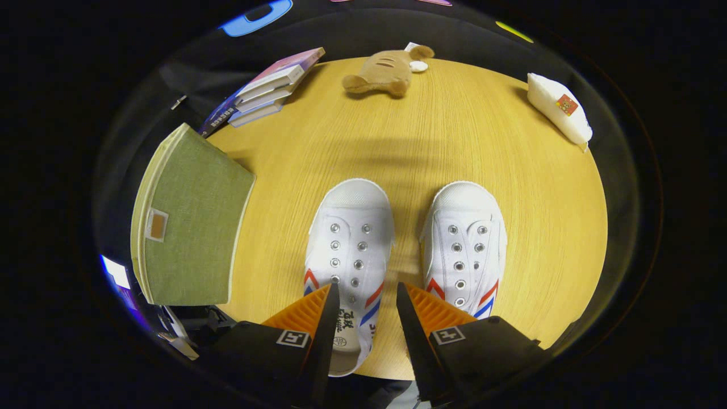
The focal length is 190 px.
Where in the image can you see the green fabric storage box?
(190, 226)

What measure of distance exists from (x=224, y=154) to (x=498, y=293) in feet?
1.377

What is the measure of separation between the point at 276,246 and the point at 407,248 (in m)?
0.179

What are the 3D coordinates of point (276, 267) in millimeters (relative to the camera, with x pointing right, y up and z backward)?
(-131, -90, -232)

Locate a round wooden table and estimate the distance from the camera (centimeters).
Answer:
(454, 136), 22.9 centimeters

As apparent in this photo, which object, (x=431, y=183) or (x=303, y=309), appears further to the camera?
(x=431, y=183)

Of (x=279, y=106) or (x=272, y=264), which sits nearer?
(x=272, y=264)

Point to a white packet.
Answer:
(559, 111)

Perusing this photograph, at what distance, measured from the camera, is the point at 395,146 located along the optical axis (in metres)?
0.246

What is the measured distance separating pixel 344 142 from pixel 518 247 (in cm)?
29.5

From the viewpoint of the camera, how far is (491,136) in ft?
0.704

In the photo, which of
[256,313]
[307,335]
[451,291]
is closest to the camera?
[307,335]

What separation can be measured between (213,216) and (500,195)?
0.391 metres

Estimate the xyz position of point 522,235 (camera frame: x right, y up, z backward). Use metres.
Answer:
(0.188, -0.033, -0.168)

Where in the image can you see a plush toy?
[386, 71]

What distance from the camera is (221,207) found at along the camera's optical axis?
0.708ft

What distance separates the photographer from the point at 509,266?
0.163 meters

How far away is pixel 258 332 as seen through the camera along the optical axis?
6.2cm

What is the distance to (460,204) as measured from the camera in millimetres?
160

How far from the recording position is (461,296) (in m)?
0.128

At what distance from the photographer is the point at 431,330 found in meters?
0.076
